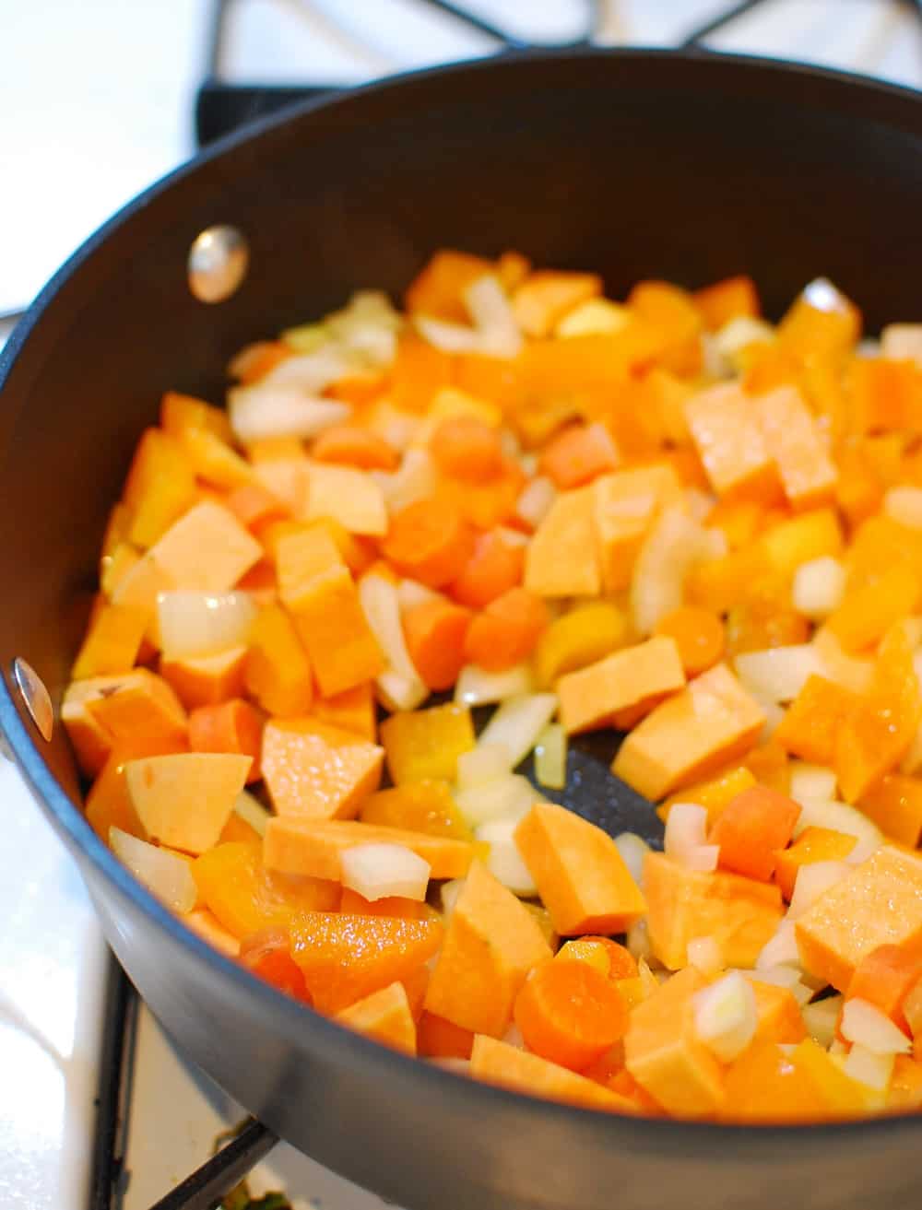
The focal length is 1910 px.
As far as I can tell, the chopped onion at <204, 622> is 38.2 centimetres from the camera.
Weighing the sweet potato cube at <345, 834> against the white onion piece at <281, 413> for camera distance, the nearer is the sweet potato cube.
The z-distance from the camera to the spot at pixel <646, 422> is 42.8 centimetres.
The scene depth at the metal rivet at <34, 697> is 34.2 centimetres.
A string stretched from the white onion piece at <281, 413> to the sweet potato cube at <345, 834> would measure 11.1 centimetres.
Looking at the orange carrot at <570, 1013> and the spot at pixel <800, 202>, what sits nearer the lens is the orange carrot at <570, 1013>.
Measured in 3D, the distance from the metal rivet at <34, 697> to the spot at pixel <59, 501> is 4.8 centimetres.
